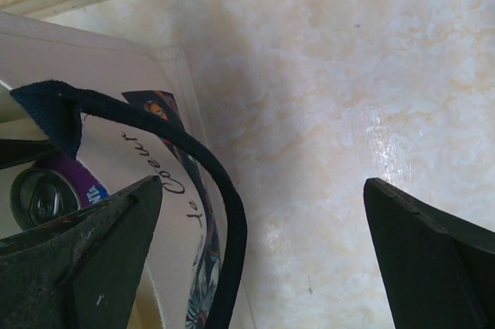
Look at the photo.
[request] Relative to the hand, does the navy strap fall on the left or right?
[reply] left
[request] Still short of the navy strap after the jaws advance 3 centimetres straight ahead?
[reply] nope
